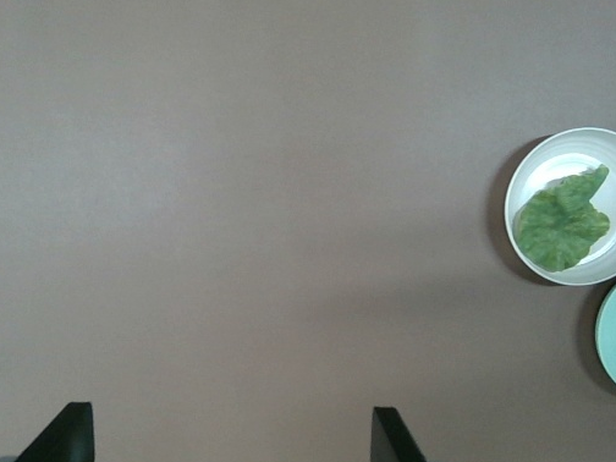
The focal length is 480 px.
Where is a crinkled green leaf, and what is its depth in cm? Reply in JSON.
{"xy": [559, 226], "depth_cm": 60.9}
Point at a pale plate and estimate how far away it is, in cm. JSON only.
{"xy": [578, 150], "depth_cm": 59.9}
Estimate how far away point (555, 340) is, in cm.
63.5
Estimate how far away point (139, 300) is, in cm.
62.2
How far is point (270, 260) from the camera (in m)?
0.619
